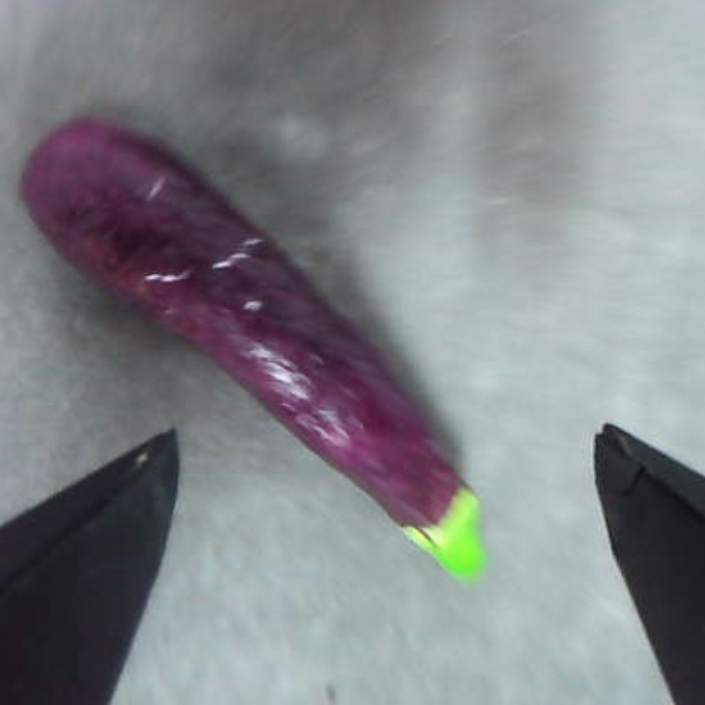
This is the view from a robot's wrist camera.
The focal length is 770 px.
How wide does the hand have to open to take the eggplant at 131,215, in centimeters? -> 3.4
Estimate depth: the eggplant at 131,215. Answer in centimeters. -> 20.3
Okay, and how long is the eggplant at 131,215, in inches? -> 6.4
